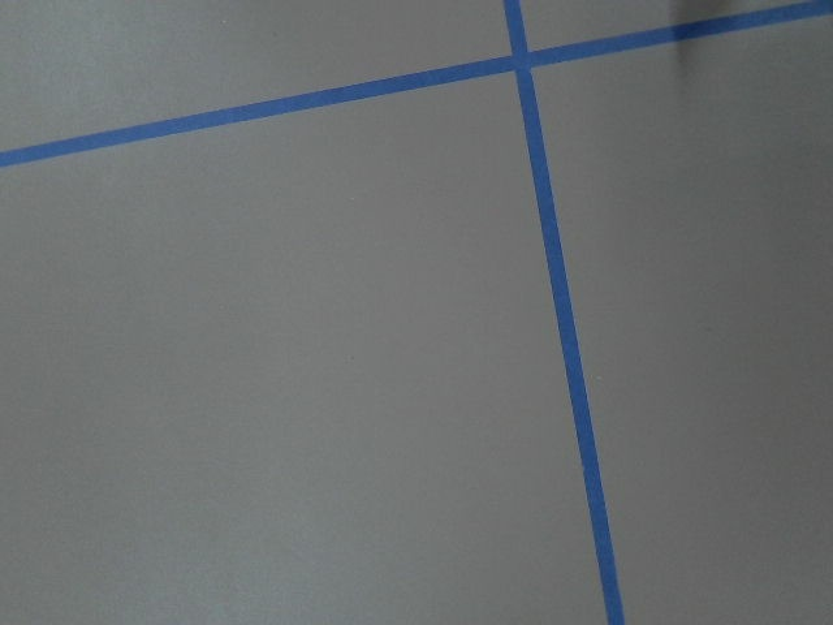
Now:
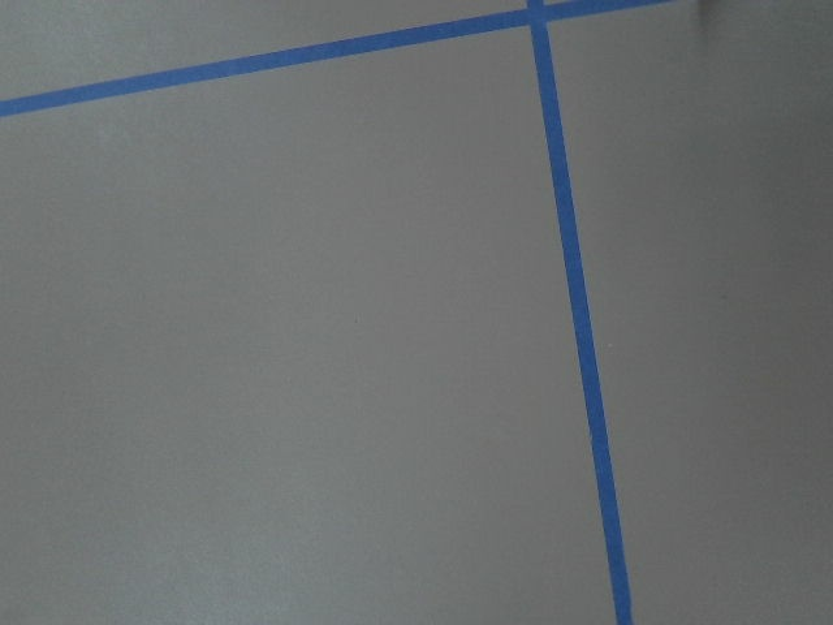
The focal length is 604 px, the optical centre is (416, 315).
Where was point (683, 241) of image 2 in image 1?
[668, 274]
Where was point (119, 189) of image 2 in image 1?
[121, 234]
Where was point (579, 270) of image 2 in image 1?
[568, 304]
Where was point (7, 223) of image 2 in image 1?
[13, 268]
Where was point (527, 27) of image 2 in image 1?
[512, 73]
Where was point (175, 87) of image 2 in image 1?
[175, 135]
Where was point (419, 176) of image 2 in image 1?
[412, 216]
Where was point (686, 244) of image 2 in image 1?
[670, 277]
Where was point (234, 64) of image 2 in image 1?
[232, 112]
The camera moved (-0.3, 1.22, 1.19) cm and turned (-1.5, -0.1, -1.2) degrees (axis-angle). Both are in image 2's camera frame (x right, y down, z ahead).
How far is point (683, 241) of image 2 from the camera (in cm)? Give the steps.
Same point in image 1: (668, 274)
Lens distortion: small
Without the rotation = (668, 274) rotated by (1.5, 0.1, 1.2) degrees = (671, 263)
Parallax in y = 263 - 241 = 22 px
Pixels from centre = 263 - 315 = -52 px
Depth = (focal length · move down - pixels from centre · move ahead) / parallax = (604 · 1.22 - (-52) · 1.19) / 22 = (736.88 - (-61.88)) / 22 = 798.76 / 22 = 36.3 cm
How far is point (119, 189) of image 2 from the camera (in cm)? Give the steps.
Same point in image 1: (121, 234)
Lens distortion: small
Without the rotation = (121, 234) rotated by (1.5, 0.1, 1.2) degrees = (123, 212)
Parallax in y = 212 - 189 = 23 px
Pixels from centre = 212 - 315 = -103 px
Depth = (focal length · move down - pixels from centre · move ahead) / parallax = (604 · 1.22 - (-103) · 1.19) / 23 = (736.88 - (-122.57)) / 23 = 859.45 / 23 = 37.4 cm
